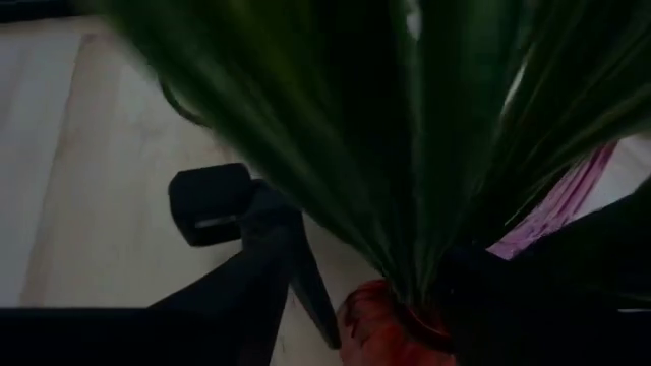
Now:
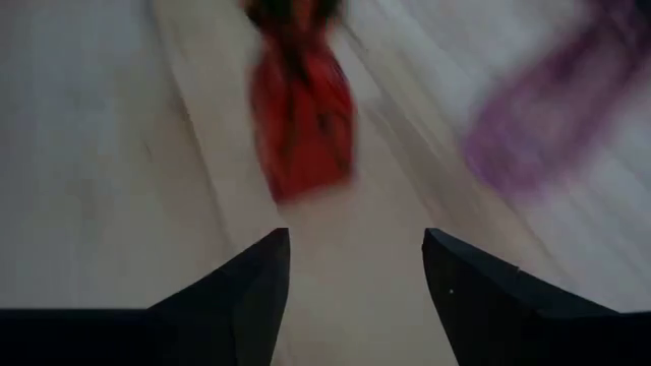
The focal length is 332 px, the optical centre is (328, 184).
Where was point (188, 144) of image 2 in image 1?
hidden
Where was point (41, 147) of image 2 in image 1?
[109, 165]
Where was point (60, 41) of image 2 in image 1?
[136, 82]
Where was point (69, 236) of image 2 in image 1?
[119, 239]
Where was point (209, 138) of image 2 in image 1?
hidden
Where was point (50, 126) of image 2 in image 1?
[118, 149]
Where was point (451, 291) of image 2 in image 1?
on the gripper
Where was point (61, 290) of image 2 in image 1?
[107, 281]
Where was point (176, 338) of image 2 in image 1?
on the gripper
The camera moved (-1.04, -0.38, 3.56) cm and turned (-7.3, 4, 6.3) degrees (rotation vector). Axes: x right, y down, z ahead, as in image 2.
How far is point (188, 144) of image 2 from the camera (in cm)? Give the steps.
Match in image 1: hidden, so can't triangulate
Depth: about 21.8 cm
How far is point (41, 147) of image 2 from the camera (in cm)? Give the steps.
Match in image 1: (109, 165)
Lens distortion: small
Without the rotation = (109, 165) rotated by (7.3, -4, -6.3) degrees = (68, 147)
Parallax in x = 68 - 41 = 27 px
Pixels from centre = 68 - 328 = -260 px
Depth = (focal length * move right - pixels from centre * move ahead) / parallax = (332 * (-1.04) - (-260) * 3.56) / 27 = (-345.28 - (-925.6)) / 27 = 580.32 / 27 = 21.5 cm
